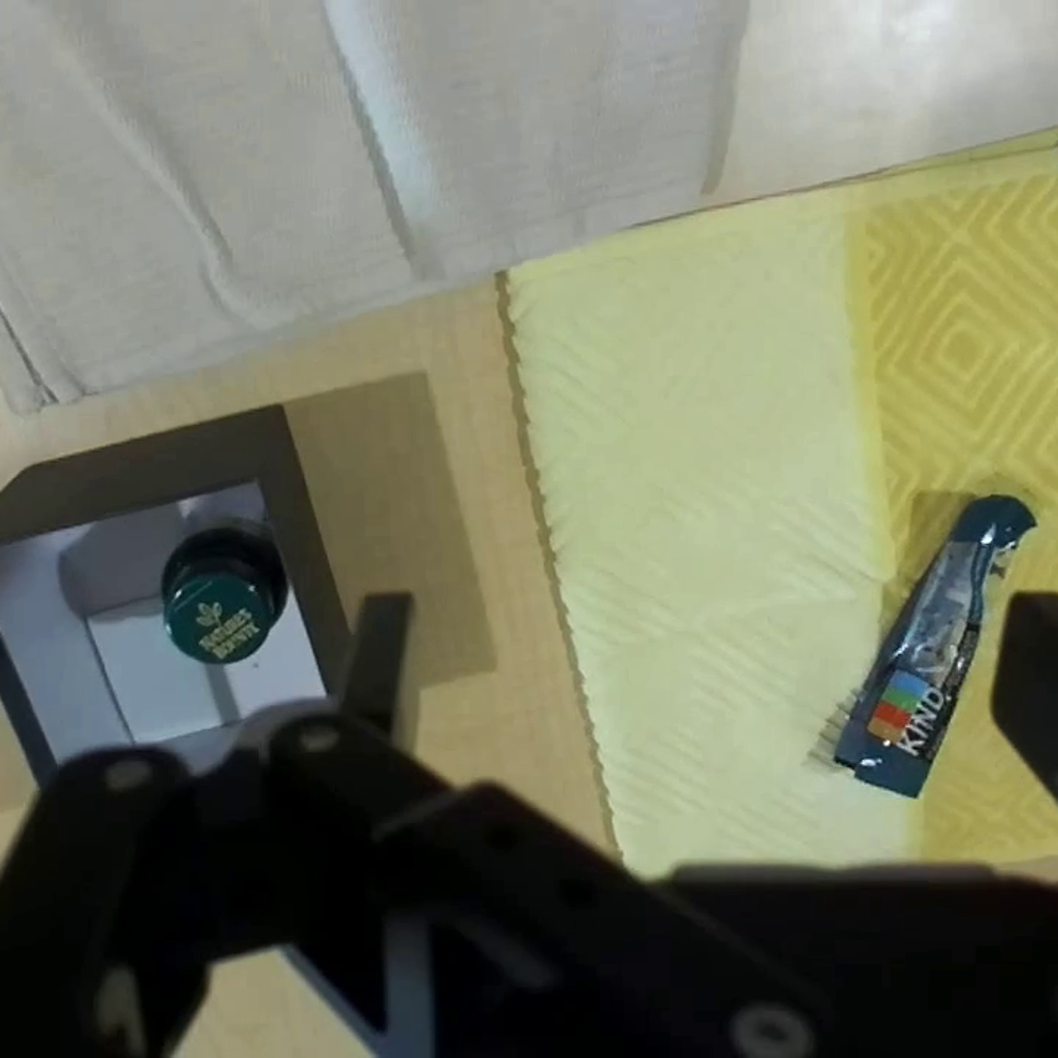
Figure out the length of the KIND bar.
[A] 15.9 cm [B] 25.7 cm
Answer: A
Any idea how far the yellow cloth at [710, 515] is from the KIND bar at [926, 663]?
[A] 8.7 cm [B] 13.7 cm [C] 5.6 cm
Answer: B
Looking at this photo, is the yellow cloth or the box farther from where the picture was taken?
[A] the box [B] the yellow cloth
Answer: B
